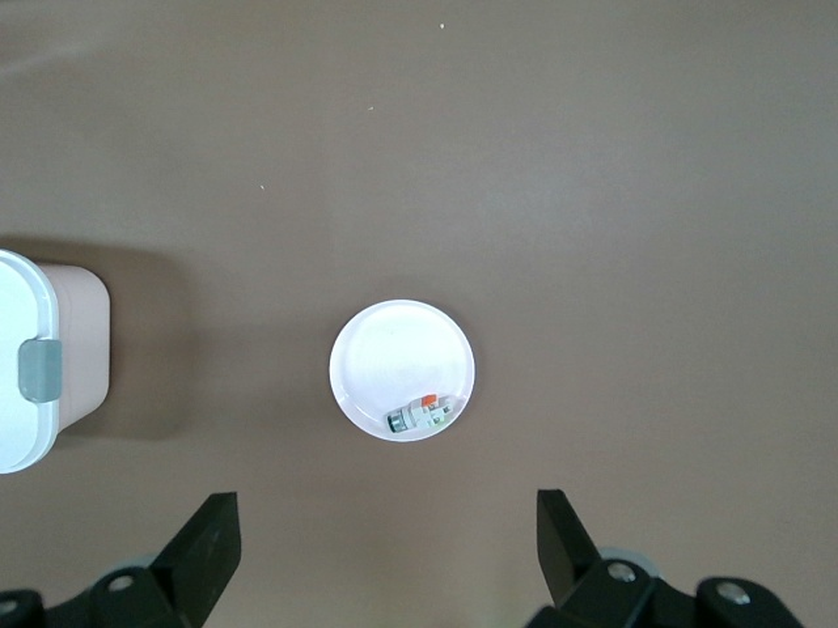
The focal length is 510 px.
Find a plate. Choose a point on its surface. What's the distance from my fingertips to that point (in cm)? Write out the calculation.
Where the fingertips would meet: pixel (388, 500), depth ~ 16.4 cm
Plate: pixel (402, 352), depth ~ 65.6 cm
Forward = object depth - fingertip depth = 65.6 - 16.4 = 49.2 cm
Right of the fingertips ~ -1.5 cm
Down from the fingertips ~ -1.3 cm
Distance = sqrt(forward**2 + right**2 + down**2) = sqrt(49.2**2 + (-1.5)**2 + (-1.3)**2) = 49.2 cm
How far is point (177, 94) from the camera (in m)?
0.625
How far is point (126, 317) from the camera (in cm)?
66.1
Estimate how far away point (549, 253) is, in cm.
63.8
